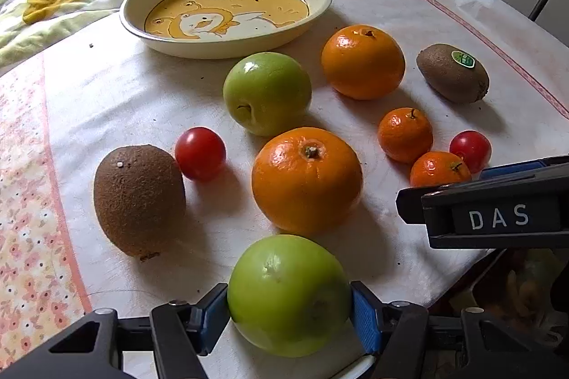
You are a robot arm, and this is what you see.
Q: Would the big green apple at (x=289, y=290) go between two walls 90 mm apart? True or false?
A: True
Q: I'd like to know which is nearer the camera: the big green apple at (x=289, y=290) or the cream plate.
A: The big green apple
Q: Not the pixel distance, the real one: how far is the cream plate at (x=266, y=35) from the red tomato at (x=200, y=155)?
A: 112 mm
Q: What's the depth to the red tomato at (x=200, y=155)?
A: 186 mm
